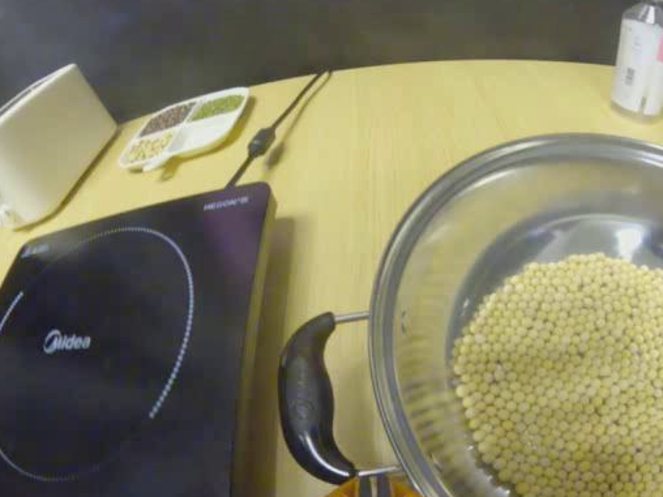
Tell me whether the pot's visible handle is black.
Yes, it's black.

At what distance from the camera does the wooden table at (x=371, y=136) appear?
Estimated at 398 millimeters.

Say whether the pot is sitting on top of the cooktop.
No, the pot is on the table next to the cooktop.

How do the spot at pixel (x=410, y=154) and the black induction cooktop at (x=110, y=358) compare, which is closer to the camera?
The black induction cooktop at (x=110, y=358), it seems.

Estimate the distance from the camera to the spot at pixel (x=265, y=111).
481 millimeters.

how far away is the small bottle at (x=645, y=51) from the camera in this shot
281 millimeters.

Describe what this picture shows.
A metal pot of pale yellow beans sits on a light wooden table beside a black induction cooktop, with a divided white dish, a white appliance and a clear bottle farther back.

